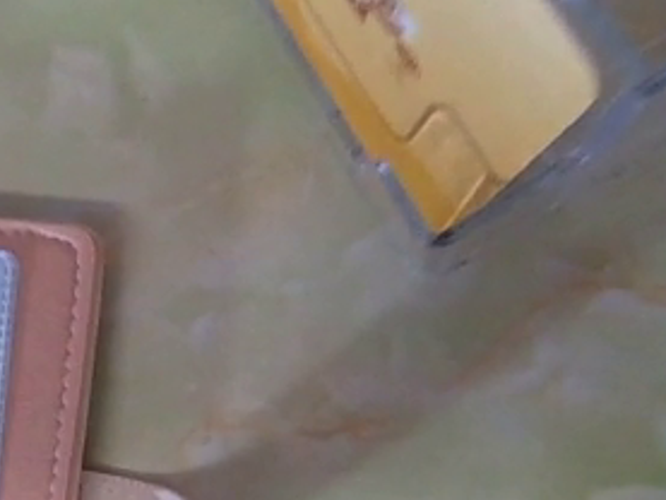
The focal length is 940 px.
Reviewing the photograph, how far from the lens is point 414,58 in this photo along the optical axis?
0.120 meters

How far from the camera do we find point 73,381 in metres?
0.155

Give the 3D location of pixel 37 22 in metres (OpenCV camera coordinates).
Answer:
(-0.052, -0.040, 0.163)

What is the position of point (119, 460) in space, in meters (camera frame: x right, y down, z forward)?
(-0.037, 0.036, 0.155)

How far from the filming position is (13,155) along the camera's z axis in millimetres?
163

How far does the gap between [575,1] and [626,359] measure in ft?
0.206

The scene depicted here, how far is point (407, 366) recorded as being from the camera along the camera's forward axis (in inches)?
5.74

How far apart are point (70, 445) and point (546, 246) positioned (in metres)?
0.083

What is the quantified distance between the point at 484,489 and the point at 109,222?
0.245 ft

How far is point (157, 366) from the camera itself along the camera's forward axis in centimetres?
15.4

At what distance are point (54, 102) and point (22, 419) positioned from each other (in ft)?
0.184

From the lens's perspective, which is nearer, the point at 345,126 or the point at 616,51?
the point at 616,51

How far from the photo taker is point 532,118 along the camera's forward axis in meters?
0.105

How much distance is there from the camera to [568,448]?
0.461 ft

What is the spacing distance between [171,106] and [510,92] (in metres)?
0.068

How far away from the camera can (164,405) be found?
0.505 ft

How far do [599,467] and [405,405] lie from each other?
1.15 inches

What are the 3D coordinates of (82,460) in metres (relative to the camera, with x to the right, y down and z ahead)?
(-0.043, 0.037, 0.157)

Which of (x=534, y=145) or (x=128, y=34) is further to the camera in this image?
(x=128, y=34)

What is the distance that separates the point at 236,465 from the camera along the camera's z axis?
151 mm

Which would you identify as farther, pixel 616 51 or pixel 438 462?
pixel 438 462
